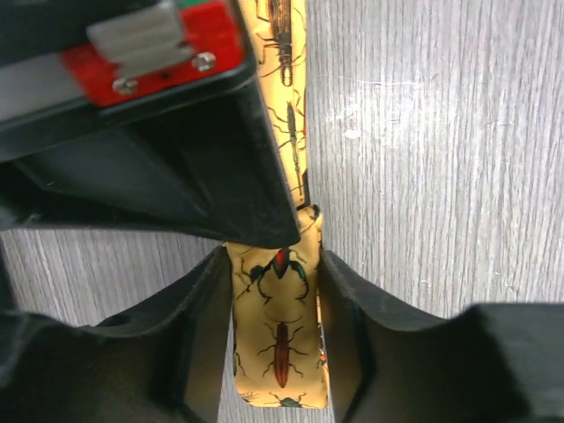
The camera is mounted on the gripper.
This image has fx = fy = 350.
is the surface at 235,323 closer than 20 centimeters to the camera Yes.
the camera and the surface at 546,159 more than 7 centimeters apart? Yes.
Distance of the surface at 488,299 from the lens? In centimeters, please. Roughly 15.9 centimeters.
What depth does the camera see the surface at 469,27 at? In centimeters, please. Roughly 13.0 centimeters.
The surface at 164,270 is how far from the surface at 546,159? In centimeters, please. Roughly 17.2 centimeters.
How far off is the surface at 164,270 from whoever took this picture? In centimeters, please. Roughly 15.9 centimeters.
